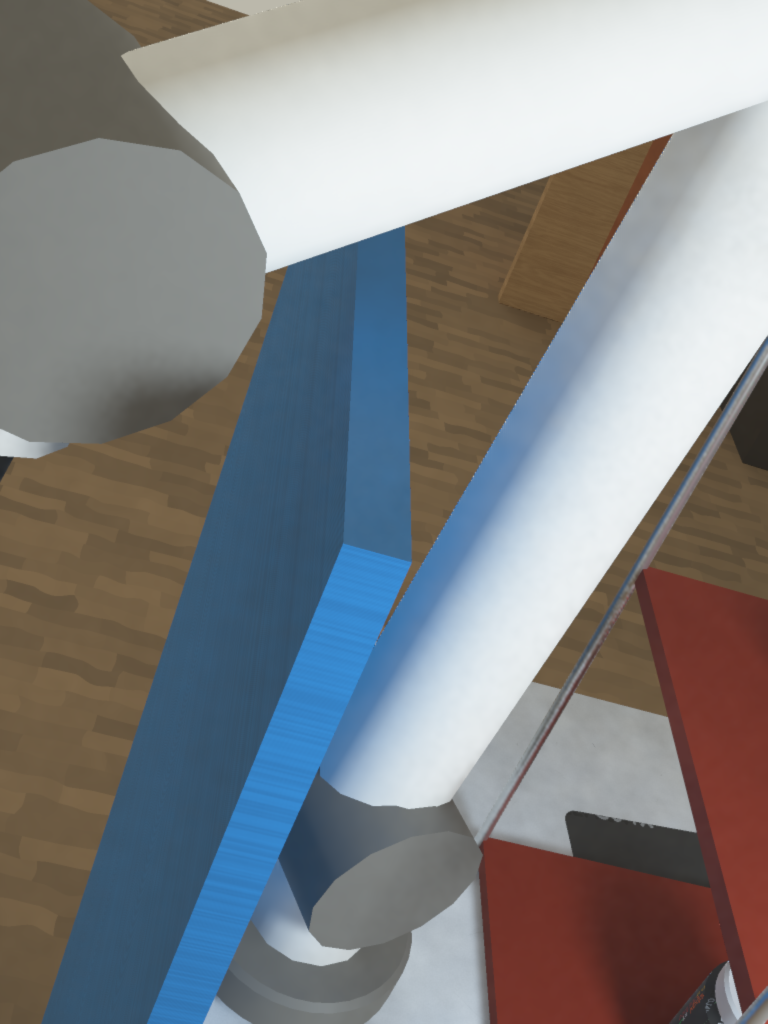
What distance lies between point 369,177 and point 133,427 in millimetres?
108

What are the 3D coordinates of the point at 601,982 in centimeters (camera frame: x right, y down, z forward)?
(14.2, 30.6, 84.4)

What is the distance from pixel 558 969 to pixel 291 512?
0.485 m

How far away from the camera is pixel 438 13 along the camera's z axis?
0.403m

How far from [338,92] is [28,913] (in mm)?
1437

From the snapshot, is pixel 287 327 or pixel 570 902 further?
pixel 570 902

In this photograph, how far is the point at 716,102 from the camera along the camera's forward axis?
1.475 ft

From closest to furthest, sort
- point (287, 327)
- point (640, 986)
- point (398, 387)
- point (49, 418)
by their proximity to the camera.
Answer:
1. point (49, 418)
2. point (398, 387)
3. point (287, 327)
4. point (640, 986)

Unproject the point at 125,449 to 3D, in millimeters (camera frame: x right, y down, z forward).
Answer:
(-486, -118, 2438)

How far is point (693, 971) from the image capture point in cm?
87.7

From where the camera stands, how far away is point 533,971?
2.731ft

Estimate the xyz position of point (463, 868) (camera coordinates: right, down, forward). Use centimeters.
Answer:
(4.4, 19.6, 71.1)

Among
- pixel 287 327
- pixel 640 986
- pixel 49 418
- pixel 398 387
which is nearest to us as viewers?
pixel 49 418

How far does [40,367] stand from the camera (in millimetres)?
379

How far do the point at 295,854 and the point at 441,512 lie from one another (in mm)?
1953

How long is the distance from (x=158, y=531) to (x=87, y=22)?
1.909 metres

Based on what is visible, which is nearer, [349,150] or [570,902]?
[349,150]

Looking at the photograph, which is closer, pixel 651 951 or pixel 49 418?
pixel 49 418

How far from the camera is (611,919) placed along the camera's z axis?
0.889m

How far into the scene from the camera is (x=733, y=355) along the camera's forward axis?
54.2 centimetres

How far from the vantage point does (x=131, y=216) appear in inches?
14.13

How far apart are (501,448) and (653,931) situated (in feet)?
1.490

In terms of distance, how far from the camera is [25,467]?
2.297m
